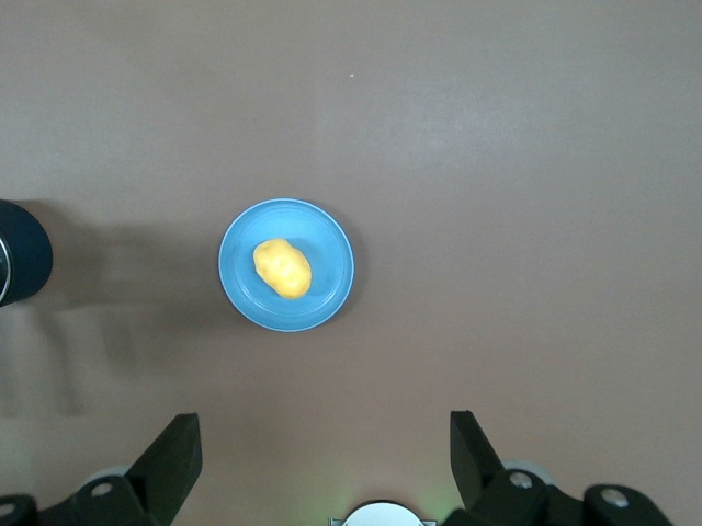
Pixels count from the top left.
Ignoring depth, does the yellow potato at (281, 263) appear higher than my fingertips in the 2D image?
yes

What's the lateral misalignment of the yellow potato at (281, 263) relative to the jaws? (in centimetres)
left: 8.3

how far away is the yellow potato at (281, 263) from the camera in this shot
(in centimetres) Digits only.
57.2

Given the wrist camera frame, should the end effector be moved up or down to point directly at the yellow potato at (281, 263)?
up

